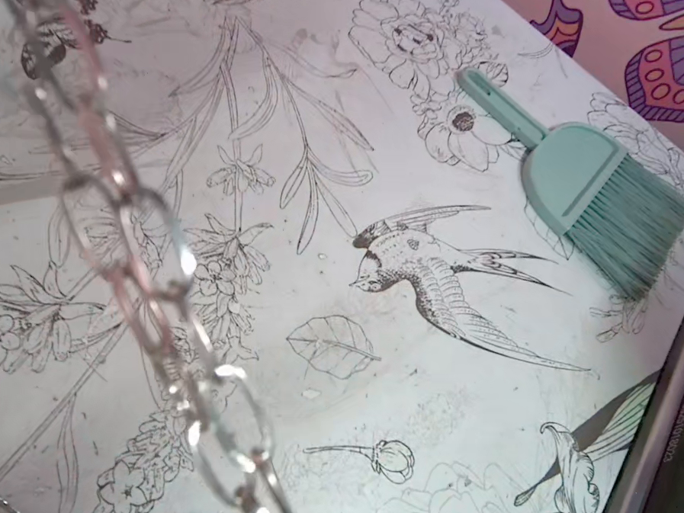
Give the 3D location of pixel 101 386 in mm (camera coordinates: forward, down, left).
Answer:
(218, 54, 107)

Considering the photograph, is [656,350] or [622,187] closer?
[656,350]

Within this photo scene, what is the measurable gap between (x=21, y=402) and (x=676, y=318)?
394mm

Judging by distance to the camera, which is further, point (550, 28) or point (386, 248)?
point (550, 28)

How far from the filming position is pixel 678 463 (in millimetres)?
289

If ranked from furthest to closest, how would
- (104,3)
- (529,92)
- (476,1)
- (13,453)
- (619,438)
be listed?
1. (476,1)
2. (529,92)
3. (104,3)
4. (619,438)
5. (13,453)

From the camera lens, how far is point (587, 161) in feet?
1.333

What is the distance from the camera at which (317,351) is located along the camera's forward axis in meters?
0.261

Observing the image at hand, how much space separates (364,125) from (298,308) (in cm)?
14.6

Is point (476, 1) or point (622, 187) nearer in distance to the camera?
point (622, 187)

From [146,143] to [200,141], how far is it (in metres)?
0.032

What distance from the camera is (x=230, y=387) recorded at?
0.234 meters

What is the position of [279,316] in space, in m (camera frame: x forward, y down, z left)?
(0.263, 0.030, 0.034)

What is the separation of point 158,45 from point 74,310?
0.599 feet

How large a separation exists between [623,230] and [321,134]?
221mm

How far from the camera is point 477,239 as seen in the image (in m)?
0.338

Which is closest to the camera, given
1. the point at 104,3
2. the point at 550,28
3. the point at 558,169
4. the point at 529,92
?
the point at 104,3

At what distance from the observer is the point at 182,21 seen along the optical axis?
35.0cm

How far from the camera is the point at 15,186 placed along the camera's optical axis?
25.1cm

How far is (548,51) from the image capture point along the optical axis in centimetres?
48.2

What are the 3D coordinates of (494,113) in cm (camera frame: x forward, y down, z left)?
(40.7, -10.1, -11.5)

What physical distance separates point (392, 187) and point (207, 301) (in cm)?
14.4

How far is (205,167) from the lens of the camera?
0.296 metres
